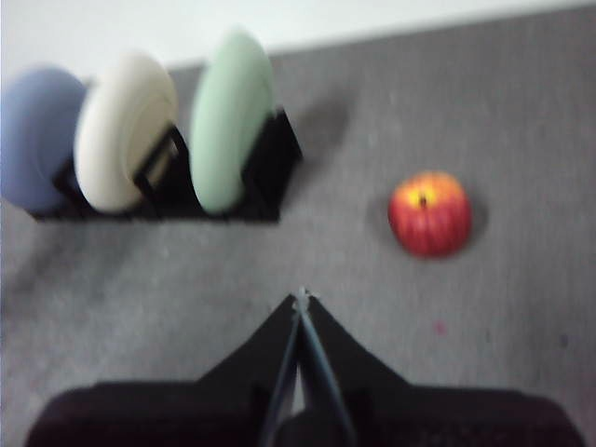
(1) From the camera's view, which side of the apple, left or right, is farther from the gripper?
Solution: right
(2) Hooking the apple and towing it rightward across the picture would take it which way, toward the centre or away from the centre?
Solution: away from the centre
